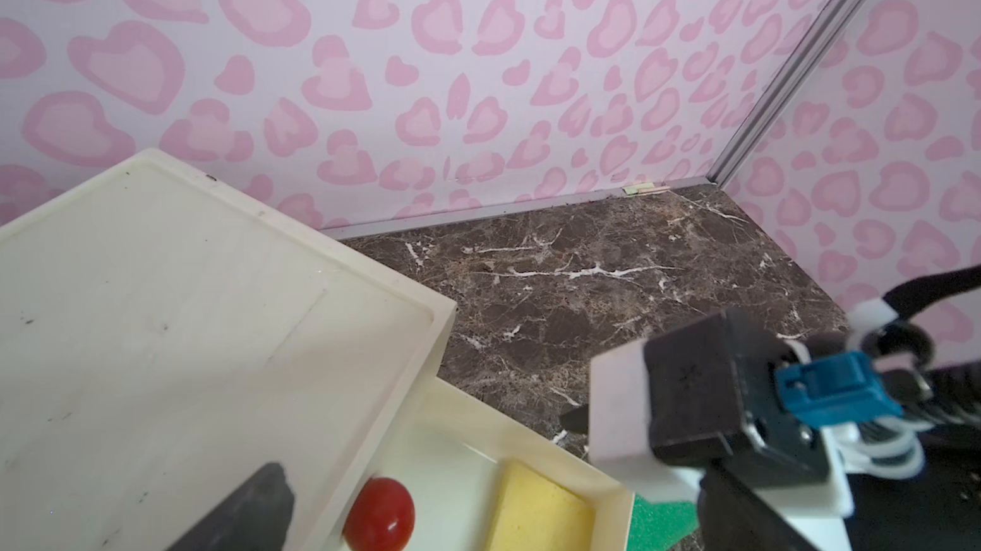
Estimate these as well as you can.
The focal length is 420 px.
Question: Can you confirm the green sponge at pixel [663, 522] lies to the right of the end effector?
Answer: yes

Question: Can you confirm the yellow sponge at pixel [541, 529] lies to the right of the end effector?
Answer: yes

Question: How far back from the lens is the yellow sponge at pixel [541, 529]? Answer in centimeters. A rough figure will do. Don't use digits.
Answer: twenty-nine centimetres

